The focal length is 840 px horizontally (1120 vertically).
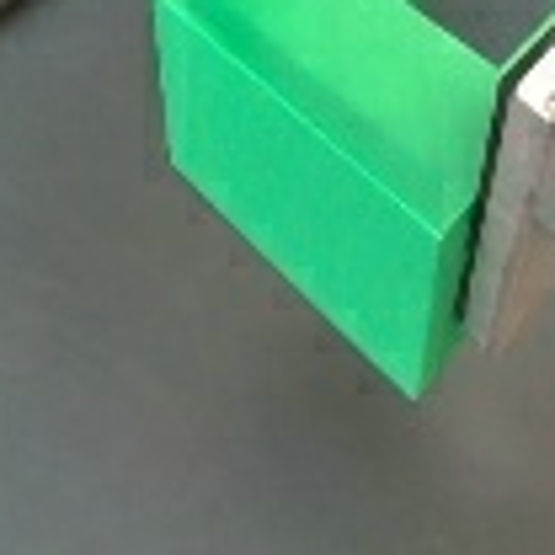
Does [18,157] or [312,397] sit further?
[18,157]

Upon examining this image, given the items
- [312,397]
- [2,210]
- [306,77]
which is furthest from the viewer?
[2,210]

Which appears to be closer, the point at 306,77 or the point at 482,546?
the point at 306,77

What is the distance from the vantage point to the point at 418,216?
4.92 inches

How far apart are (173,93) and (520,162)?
0.239 ft

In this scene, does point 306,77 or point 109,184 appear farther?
point 109,184

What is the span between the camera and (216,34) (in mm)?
147

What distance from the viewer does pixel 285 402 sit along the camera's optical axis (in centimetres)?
24.0

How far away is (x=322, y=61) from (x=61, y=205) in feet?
0.523

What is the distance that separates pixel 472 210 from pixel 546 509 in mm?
116

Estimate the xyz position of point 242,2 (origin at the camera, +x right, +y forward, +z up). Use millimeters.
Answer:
(-6, 151, 37)

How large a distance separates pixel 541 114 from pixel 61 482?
0.162 metres

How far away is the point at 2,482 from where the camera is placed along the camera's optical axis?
0.229m

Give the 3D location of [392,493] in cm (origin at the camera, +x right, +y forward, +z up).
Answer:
(3.1, 22.4, -4.4)

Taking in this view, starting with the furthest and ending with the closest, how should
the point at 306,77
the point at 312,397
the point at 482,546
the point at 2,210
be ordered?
1. the point at 2,210
2. the point at 312,397
3. the point at 482,546
4. the point at 306,77

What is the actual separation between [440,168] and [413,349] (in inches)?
0.94

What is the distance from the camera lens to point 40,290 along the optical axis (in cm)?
26.3

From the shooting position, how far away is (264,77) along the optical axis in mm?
141

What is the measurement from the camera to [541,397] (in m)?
0.238

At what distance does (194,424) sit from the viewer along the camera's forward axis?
23.7 cm

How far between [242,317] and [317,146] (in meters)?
0.124

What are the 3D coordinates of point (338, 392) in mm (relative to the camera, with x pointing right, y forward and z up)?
(18, 241, -25)

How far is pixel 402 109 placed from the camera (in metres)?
0.136
